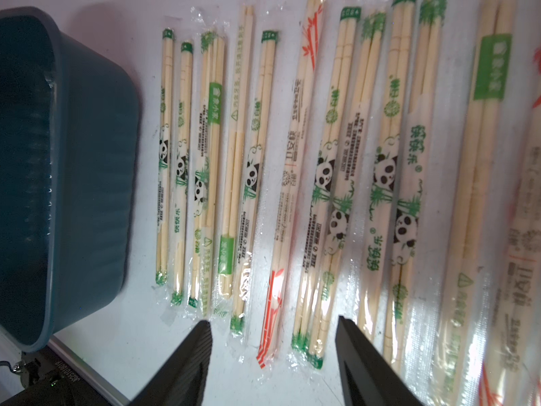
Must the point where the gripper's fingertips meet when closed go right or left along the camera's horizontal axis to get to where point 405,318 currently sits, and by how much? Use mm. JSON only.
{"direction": "right", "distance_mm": 72}

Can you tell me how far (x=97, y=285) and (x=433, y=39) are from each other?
0.287 m

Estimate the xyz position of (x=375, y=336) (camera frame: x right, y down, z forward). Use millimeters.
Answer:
(63, 75, 134)

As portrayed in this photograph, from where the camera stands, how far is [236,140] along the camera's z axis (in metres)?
0.168

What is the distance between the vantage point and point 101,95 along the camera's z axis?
0.174 meters

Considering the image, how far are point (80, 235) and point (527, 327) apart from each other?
27.7 cm

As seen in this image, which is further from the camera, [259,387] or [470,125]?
[259,387]

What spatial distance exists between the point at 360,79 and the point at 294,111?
4.2 centimetres

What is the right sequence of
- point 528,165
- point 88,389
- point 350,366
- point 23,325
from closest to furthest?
point 350,366 < point 528,165 < point 23,325 < point 88,389

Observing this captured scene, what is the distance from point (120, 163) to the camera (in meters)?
0.200

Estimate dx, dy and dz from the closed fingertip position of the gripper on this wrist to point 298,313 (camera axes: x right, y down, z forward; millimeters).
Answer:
(15, 20, 59)

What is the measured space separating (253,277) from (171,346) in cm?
11.3

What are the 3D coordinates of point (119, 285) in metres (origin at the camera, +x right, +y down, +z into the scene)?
(-0.147, 0.075, 0.228)

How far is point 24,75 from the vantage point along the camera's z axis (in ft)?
0.793

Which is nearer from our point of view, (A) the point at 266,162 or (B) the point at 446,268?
(B) the point at 446,268

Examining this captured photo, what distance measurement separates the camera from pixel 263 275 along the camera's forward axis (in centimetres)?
17.0

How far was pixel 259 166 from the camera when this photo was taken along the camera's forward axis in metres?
0.161

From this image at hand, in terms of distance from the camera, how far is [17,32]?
0.616ft

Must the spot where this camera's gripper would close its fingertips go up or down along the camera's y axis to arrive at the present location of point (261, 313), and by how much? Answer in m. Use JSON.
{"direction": "down", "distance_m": 0.026}

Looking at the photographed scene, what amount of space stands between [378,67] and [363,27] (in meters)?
0.023

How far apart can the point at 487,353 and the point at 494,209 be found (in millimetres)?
68

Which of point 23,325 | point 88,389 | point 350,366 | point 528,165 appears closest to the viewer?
point 350,366

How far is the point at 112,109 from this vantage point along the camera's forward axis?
0.601 ft

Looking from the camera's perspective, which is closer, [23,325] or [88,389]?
[23,325]

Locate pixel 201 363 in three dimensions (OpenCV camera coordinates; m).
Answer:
(-0.025, 0.054, 0.083)

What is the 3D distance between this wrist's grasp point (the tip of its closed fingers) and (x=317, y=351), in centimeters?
7.2

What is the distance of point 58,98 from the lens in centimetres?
15.0
